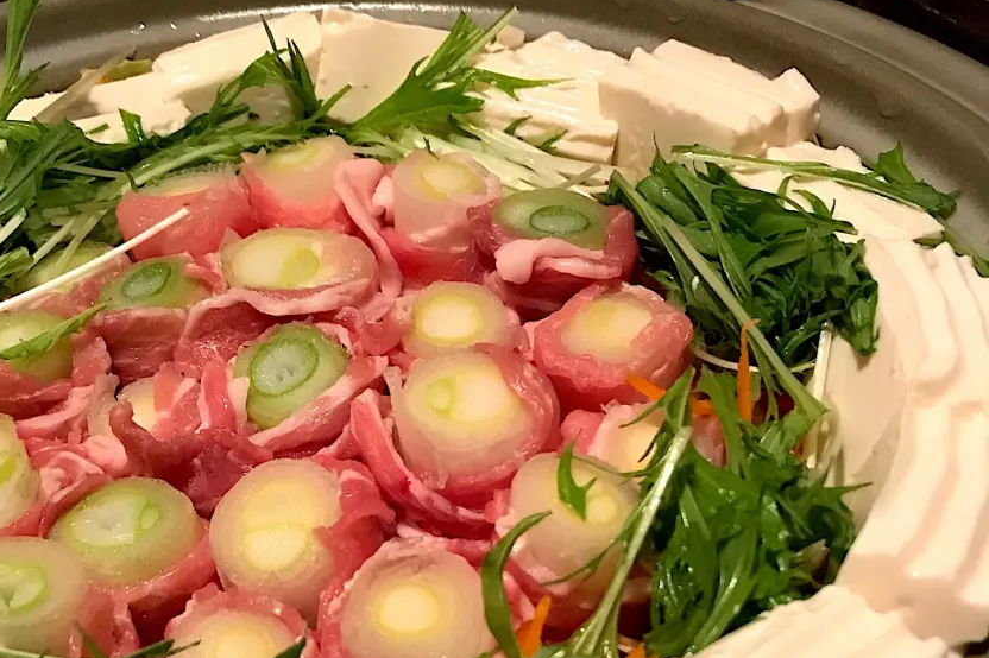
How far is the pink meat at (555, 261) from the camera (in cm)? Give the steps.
Endpoints: (494, 277), (631, 215)
Physical span ≈ 3.0 cm
Span in the image = √((631 - 494)² + (277 - 215)²) = 150 px
Focal length ≈ 1490 px
Depth = focal length · physical span / span in the image = 1490 · 3.0 / 150 = 29.8 cm
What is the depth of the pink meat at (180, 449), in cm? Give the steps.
Endpoints: (139, 379), (209, 517)
Physical span ≈ 2.8 cm
Span in the image = √((209 - 139)² + (517 - 379)²) = 155 px
Depth = focal length · physical span / span in the image = 1490 · 2.8 / 155 = 26.9 cm
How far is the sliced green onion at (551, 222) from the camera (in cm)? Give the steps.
Endpoints: (492, 208), (608, 223)
Physical span ≈ 2.3 cm
Span in the image = √((608 - 492)² + (223 - 208)²) = 117 px
Depth = focal length · physical span / span in the image = 1490 · 2.3 / 117 = 29.3 cm
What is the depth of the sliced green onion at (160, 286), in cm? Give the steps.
Endpoints: (100, 292), (209, 292)
Physical span ≈ 2.2 cm
Span in the image = 209 - 100 = 109 px
Depth = focal length · physical span / span in the image = 1490 · 2.2 / 109 = 30.1 cm
